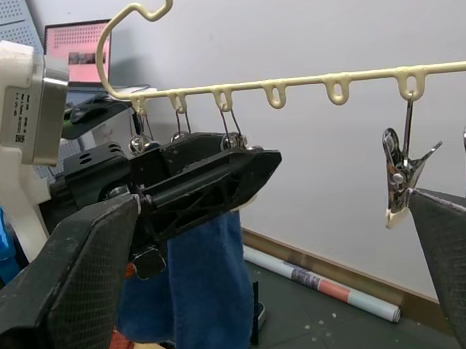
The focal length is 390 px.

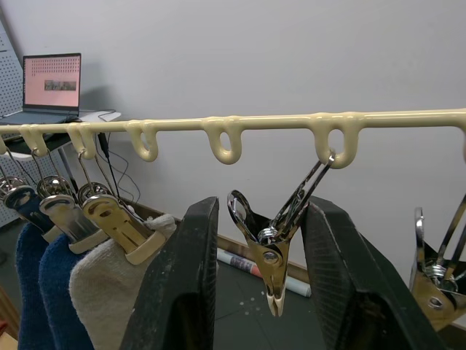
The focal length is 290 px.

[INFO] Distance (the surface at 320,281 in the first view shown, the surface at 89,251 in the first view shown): 1203 millimeters
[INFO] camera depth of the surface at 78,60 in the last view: 990 millimeters
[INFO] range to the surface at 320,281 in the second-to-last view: 1198 millimeters
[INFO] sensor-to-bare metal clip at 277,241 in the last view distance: 98 millimeters
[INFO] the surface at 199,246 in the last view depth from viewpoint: 70 millimeters
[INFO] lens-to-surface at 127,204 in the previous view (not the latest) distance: 98 millimeters
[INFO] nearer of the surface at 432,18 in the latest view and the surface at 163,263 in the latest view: The surface at 163,263 in the latest view
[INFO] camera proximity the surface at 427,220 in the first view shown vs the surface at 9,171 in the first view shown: The surface at 427,220 in the first view shown
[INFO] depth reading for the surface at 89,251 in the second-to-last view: 74 millimeters
